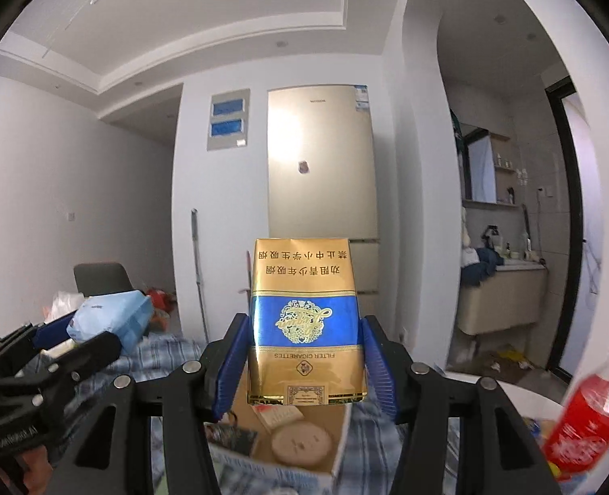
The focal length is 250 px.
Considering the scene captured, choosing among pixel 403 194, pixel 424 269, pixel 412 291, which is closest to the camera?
pixel 424 269

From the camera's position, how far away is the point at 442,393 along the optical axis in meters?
0.06

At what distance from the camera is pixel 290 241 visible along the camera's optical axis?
131 mm

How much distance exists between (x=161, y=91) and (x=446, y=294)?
286.6cm

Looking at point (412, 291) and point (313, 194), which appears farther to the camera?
point (412, 291)

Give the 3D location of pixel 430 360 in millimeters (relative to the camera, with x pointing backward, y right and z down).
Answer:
(-1236, 756, 673)

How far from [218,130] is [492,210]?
221.5 centimetres

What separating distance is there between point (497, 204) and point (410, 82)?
1148 millimetres

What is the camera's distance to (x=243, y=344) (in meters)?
0.10

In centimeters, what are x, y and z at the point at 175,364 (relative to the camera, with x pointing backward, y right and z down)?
(-44.3, -28.1, 25.3)

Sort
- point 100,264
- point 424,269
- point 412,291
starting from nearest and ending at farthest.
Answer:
point 100,264, point 424,269, point 412,291

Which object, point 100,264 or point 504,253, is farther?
point 504,253

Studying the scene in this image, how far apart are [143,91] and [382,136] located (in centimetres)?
231.4

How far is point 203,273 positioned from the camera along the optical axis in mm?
1779

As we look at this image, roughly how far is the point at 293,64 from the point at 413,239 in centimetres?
161.5

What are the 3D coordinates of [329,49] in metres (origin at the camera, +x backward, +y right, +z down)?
(-1.516, 0.201, -1.590)

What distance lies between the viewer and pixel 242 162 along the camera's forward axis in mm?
1690

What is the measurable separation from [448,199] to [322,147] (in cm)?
71.8

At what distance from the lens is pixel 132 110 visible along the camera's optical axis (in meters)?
1.95

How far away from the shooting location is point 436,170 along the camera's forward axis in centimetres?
115.1

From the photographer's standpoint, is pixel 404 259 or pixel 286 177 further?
pixel 404 259

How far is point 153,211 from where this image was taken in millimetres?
3050

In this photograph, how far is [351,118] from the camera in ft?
3.61
